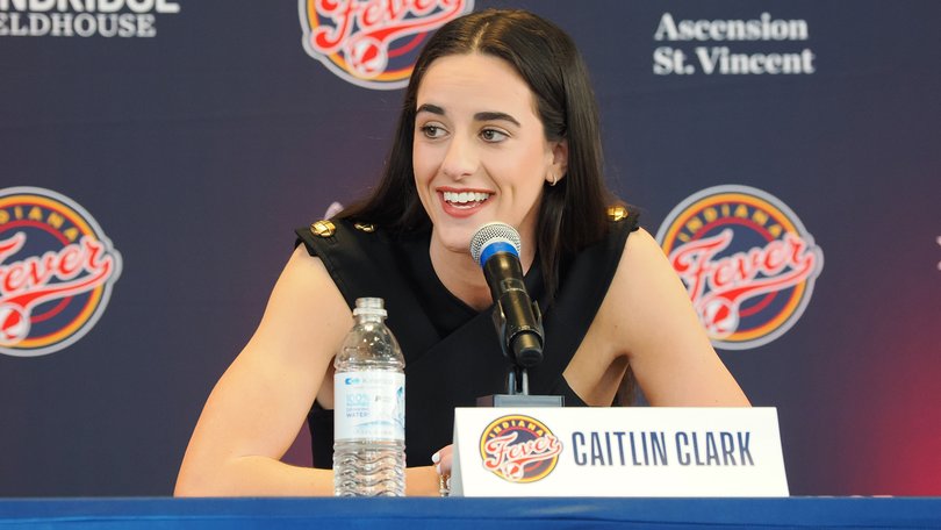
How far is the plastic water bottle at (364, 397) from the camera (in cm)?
509.4
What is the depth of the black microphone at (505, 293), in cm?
504.9
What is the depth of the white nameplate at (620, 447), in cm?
490.3
